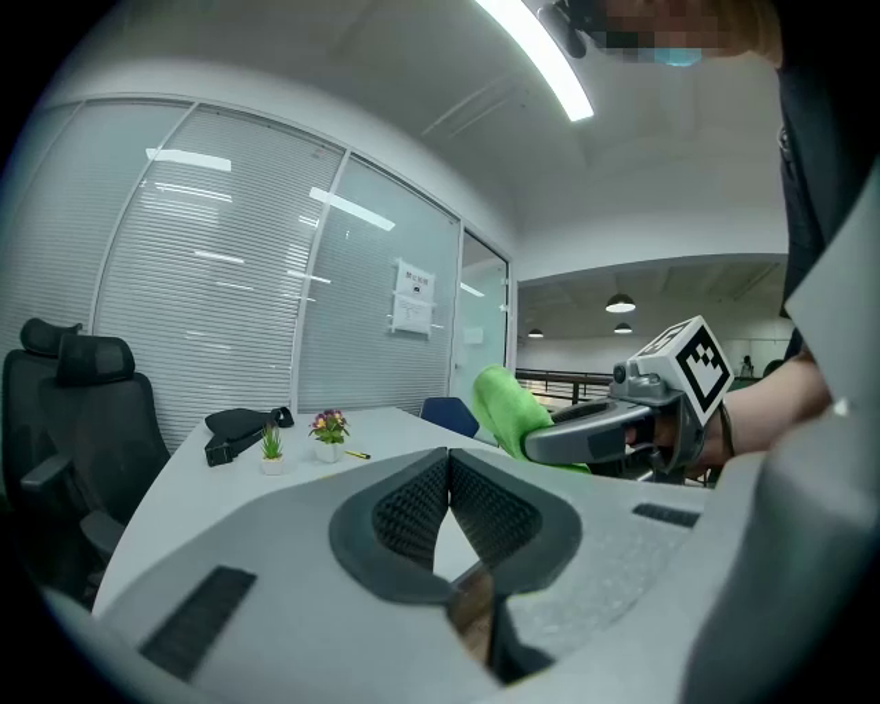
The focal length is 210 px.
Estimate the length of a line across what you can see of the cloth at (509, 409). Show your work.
Actual span ≈ 4.7 cm
Opposite edges: (489, 430), (528, 391)
Apparent span = √((528 - 489)² + (430 - 391)²) = 55 px
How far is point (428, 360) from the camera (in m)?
1.508
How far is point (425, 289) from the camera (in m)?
1.476
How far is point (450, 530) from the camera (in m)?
0.317
